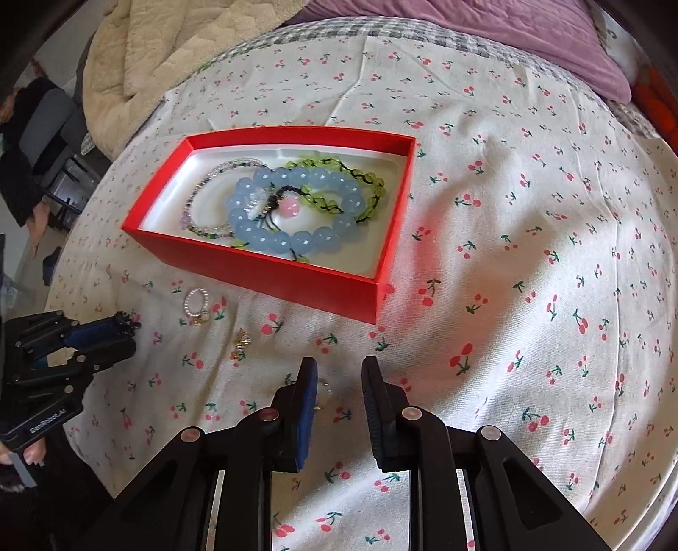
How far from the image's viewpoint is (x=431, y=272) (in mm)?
146

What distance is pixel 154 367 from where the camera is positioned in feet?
0.501

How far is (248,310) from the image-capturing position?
0.508 feet

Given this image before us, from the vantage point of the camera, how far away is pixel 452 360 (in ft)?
0.387

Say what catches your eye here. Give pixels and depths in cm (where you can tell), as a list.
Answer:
- blue bead bracelet (296, 211)
- red box (271, 271): 11.3 cm
- gold ring (323, 386)
- pearl ring (196, 303)
- beige quilted blanket (169, 55)
- purple pillow (508, 33)

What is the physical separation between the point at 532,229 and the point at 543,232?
1.0 cm

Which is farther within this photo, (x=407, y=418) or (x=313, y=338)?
(x=313, y=338)

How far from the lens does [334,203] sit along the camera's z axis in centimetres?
12.9

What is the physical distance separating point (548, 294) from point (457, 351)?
67mm

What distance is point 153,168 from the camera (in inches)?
9.15

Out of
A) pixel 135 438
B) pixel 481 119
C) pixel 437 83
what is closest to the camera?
pixel 135 438

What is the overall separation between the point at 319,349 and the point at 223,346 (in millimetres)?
63

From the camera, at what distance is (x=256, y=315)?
15.4 cm

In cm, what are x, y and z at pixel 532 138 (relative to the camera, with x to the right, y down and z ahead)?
(17.9, -14.9, 15.9)

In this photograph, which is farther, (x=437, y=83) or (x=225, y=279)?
(x=437, y=83)

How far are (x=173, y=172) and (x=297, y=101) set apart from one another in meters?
0.152

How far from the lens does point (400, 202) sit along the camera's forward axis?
104 millimetres

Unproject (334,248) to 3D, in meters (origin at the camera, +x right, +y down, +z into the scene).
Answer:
(-0.003, -0.023, 0.121)
